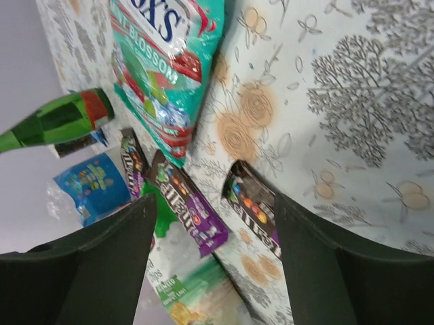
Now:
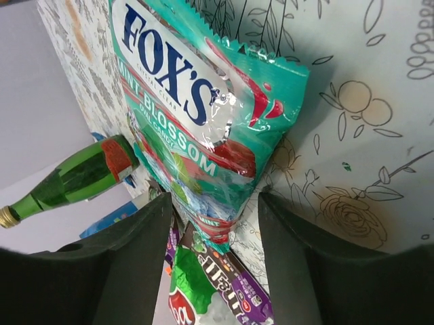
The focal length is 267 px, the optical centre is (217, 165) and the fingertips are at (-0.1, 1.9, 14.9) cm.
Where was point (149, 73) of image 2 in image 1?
[136, 8]
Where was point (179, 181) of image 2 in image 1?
[150, 97]
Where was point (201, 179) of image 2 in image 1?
[166, 88]
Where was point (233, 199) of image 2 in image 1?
[188, 103]
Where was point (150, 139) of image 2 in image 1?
[131, 66]
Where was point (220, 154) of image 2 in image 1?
[180, 63]
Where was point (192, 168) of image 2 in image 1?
[161, 80]
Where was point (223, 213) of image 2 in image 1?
[181, 120]
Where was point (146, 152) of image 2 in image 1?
[126, 82]
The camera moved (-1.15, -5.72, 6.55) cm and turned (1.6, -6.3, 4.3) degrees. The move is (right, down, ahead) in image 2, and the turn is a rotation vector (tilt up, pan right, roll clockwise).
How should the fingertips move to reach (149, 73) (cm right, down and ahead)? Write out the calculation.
Match in image 1: (136, 8)
Lens distortion: small
With the camera's turn undone = (136, 8) rotated by (-1.6, 6.3, -4.3) degrees = (157, 27)
Disparity in y = 27 − 73 = -46 px
Pixels from centre = 27 − 165 = -138 px
Depth = (focal length × move down − pixels from centre × move ahead) / disparity = (267 × (-5.72) − (-138) × 6.55) / (-46) = (-1527.24 − (-903.9)) / (-46) = -623.34 / (-46) = 13.6 cm
Right of the camera = (x − centre x) × depth / focal length = (149 − 217) × 13.6 / 267 = -3.5 cm
Down from the camera = (y − centre y) × depth / focal length = (73 − 165) × 13.6 / 267 = -4.7 cm
Offset = (right, down, depth) − fingertips = (-3.5, -4.7, 13.6) − (-0.1, 1.9, 14.9) = (-3.4, -6.6, -1.3) cm
Is that point where the fingertips would close? no
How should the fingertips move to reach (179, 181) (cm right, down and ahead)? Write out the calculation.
Match in image 1: (150, 97)
Lens distortion: small
With the camera's turn undone = (150, 97) rotated by (-1.6, 6.3, -4.3) degrees = (176, 110)
Disparity in y = 110 − 181 = -71 px
Pixels from centre = 110 − 165 = -55 px
Depth = (focal length × move down − pixels from centre × move ahead) / disparity = (267 × (-5.72) − (-55) × 6.55) / (-71) = (-1527.24 − (-360.25)) / (-71) = -1166.99 / (-71) = 16.4 cm
Right of the camera = (x − centre x) × depth / focal length = (179 − 217) × 16.4 / 267 = -2.3 cm
Down from the camera = (y − centre y) × depth / focal length = (181 − 165) × 16.4 / 267 = 1.0 cm
Offset = (right, down, depth) − fingertips = (-2.3, 1.0, 16.4) − (-0.1, 1.9, 14.9) = (-2.2, -0.9, 1.5) cm
Is that point where the fingertips would close? no
